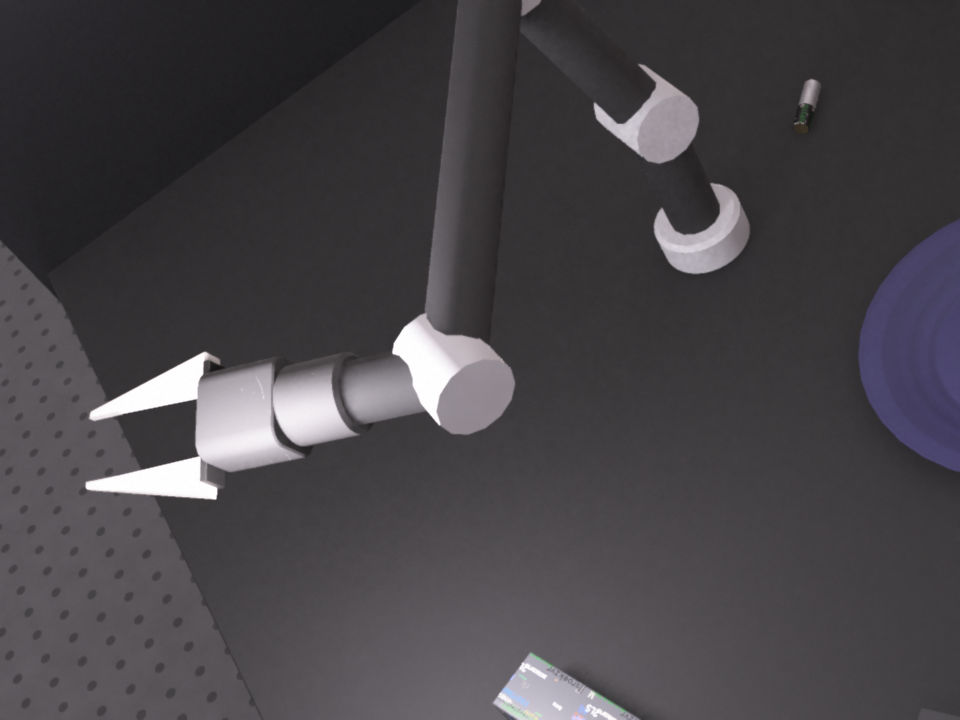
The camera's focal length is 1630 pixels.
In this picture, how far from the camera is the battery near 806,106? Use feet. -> ~4.5 feet.
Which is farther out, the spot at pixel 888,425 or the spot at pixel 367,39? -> The spot at pixel 367,39.
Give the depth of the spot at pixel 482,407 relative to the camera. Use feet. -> ~3.3 feet.
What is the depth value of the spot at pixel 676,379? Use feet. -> ~4.2 feet.
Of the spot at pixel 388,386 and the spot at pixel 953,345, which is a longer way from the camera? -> The spot at pixel 953,345.
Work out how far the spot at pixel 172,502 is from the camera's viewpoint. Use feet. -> ~4.7 feet.
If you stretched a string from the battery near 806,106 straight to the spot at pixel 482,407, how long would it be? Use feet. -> ~1.7 feet.
